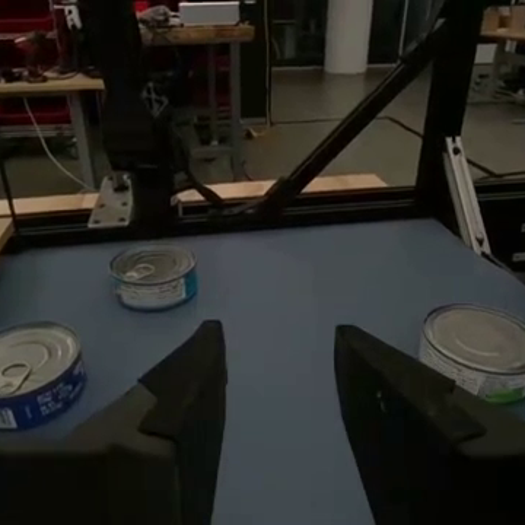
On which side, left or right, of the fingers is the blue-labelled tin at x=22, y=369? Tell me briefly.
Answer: That's left.
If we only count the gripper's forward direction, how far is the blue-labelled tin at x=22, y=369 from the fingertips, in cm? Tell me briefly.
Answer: Around 18.9 cm to go.
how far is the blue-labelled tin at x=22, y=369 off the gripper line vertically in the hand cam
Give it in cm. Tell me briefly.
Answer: Nudge it 12.5 cm down.
